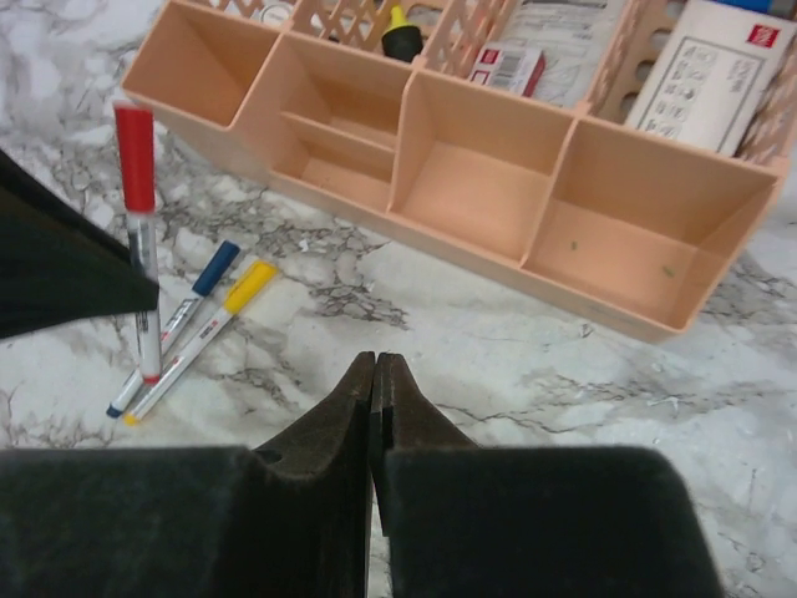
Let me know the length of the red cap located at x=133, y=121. About 4.0 cm
